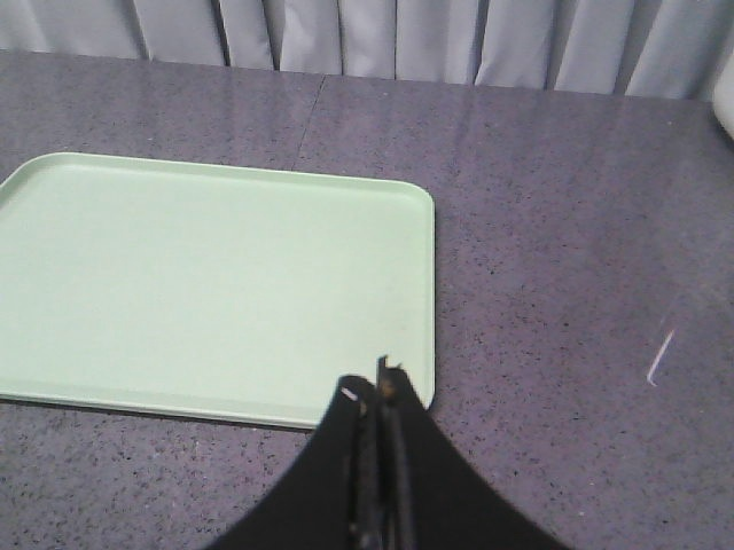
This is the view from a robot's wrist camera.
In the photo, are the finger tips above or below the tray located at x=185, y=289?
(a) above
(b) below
(b)
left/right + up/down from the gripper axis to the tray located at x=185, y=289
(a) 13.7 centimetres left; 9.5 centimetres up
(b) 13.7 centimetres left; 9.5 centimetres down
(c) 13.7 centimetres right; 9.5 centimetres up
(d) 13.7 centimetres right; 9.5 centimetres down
(b)
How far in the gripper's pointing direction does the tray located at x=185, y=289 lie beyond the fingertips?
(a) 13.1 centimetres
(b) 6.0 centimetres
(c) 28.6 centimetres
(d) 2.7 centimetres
(c)
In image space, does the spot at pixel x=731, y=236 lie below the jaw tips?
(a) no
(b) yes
(a)
